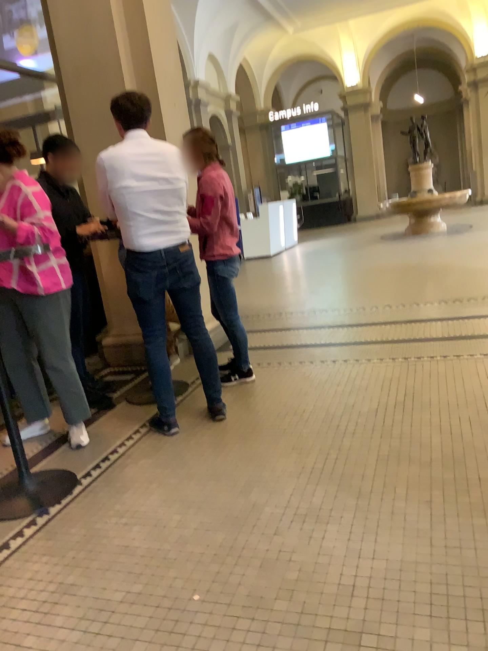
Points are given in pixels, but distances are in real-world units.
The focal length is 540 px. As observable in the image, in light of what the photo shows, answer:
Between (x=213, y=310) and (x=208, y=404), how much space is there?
74 cm

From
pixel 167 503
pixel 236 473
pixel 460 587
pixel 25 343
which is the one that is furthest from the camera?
pixel 25 343

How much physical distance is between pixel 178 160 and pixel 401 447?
1800mm

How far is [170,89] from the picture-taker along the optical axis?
14.7 ft

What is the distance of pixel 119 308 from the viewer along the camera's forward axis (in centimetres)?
461

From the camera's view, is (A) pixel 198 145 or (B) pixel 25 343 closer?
(B) pixel 25 343

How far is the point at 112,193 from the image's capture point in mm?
2734

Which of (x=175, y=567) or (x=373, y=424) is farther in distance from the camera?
(x=373, y=424)

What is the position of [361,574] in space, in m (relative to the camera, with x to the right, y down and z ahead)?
(0.35, 0.77, 1.65)

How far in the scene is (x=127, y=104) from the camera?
8.96 feet

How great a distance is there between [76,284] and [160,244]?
2.02 meters

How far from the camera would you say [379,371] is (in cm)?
344

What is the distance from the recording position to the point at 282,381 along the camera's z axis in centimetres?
352

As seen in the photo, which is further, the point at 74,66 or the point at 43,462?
the point at 74,66

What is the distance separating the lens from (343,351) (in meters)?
3.96

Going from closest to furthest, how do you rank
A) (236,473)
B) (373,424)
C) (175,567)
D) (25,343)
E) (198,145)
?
(175,567), (236,473), (373,424), (25,343), (198,145)

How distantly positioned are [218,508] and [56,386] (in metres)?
1.32

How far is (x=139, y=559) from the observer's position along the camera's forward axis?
1.90 m

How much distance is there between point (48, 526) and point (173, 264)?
1.38 m

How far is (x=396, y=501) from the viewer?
2014mm

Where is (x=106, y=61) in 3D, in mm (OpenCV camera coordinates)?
(-1066, -2023, 4172)

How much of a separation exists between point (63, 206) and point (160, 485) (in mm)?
1893

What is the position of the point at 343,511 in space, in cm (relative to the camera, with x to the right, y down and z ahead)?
(36, 69, 200)
